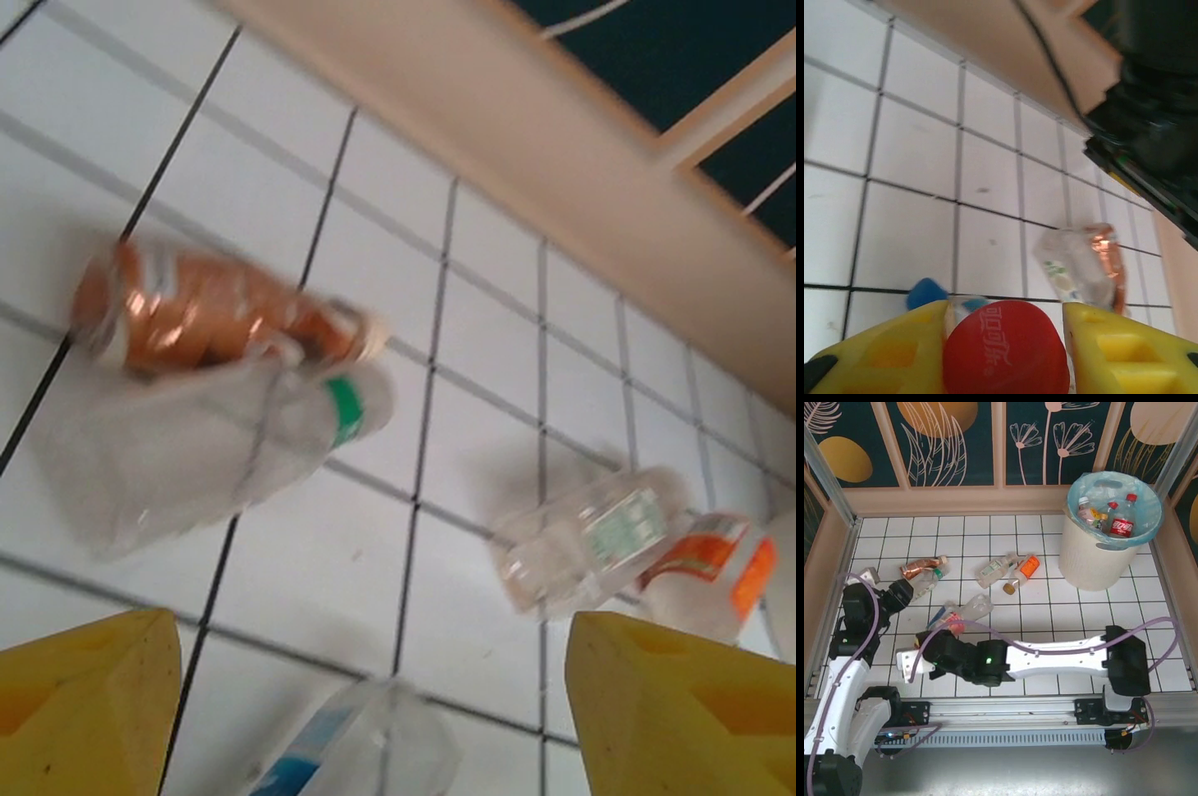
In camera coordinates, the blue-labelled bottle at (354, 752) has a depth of 26 cm.
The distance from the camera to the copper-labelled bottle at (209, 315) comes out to 27 cm.
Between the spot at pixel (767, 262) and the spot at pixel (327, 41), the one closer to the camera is the spot at pixel (327, 41).
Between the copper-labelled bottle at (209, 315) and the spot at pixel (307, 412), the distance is 6 cm.
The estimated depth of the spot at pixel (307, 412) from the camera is 29 cm.
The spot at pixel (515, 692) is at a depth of 36 cm.
